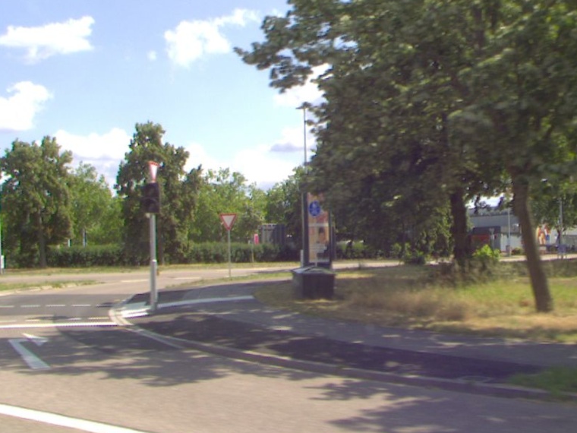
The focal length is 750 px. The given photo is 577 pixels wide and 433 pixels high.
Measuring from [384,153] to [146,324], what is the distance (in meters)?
6.40

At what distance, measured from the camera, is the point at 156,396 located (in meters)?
8.33

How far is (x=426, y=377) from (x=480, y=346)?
2595 millimetres

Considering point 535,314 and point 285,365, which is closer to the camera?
point 285,365

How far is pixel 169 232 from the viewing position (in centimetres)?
6626

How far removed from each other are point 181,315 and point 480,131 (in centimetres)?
831

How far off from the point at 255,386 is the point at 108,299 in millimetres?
15694

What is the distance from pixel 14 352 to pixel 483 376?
748cm

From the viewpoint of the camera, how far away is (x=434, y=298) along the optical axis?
16216mm

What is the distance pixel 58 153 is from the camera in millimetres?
57953

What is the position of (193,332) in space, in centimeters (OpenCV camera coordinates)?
(-177, 212, 1419)

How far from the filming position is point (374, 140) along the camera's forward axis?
1502 cm

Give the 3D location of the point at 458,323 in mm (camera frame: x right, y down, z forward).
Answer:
(3189, 1937, 13691)

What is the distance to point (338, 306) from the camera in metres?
17.0

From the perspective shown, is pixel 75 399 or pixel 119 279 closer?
pixel 75 399

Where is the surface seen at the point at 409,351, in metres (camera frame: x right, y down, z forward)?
(1.82, 1.94, 10.95)

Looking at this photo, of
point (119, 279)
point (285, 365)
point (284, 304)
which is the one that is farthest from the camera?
point (119, 279)

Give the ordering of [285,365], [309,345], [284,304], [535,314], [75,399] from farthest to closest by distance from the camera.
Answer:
[284,304] > [535,314] > [309,345] > [285,365] > [75,399]

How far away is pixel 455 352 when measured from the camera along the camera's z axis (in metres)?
10.8

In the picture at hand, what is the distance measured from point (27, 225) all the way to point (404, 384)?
179 ft

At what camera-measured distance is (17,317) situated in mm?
18462

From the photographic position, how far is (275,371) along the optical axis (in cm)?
1003

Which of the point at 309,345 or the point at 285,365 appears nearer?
the point at 285,365
